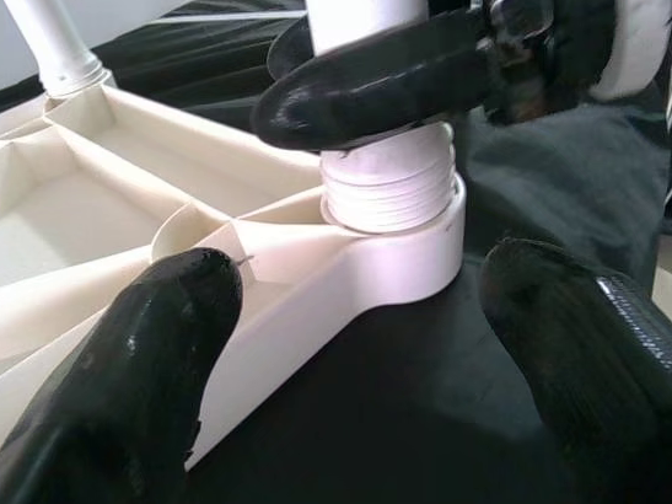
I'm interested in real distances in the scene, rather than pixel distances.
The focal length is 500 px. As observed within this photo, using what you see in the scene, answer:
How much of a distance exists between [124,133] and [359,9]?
0.910ft

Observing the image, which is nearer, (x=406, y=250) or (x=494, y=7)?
(x=494, y=7)

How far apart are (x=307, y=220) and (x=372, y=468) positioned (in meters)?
0.10

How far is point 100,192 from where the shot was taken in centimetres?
30.2

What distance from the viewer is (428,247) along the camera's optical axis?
19.9cm

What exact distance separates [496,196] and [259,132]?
0.452 ft

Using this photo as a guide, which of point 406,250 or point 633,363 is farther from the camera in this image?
point 406,250

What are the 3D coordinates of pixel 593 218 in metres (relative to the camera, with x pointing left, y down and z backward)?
(-0.113, -0.015, -0.221)

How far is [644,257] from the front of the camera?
207mm

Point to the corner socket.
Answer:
(398, 240)

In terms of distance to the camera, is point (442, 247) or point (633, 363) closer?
point (633, 363)

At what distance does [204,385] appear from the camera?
0.274 feet

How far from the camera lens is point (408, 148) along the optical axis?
0.18 metres

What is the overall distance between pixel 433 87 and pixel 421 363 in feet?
0.33

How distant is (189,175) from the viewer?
30.5 centimetres

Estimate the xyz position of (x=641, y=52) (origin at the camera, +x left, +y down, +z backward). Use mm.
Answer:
(-69, -45, -114)

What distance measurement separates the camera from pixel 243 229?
0.21 metres

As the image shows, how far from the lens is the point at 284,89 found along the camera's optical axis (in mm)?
133
